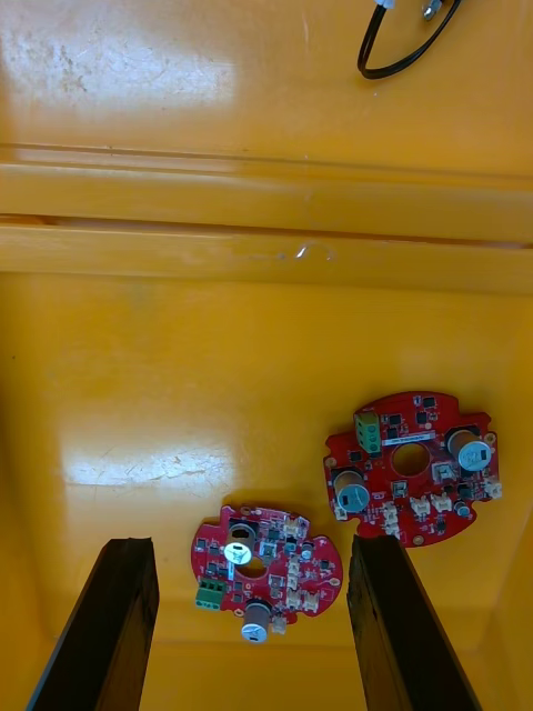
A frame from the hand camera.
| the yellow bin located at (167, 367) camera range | 21.7cm |
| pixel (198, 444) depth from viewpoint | 23.4cm |
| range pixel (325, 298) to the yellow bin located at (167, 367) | 8.4cm |
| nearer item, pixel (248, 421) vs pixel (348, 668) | Pixel (248, 421) |
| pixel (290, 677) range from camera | 28.8cm |
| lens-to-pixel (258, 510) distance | 24.3cm |
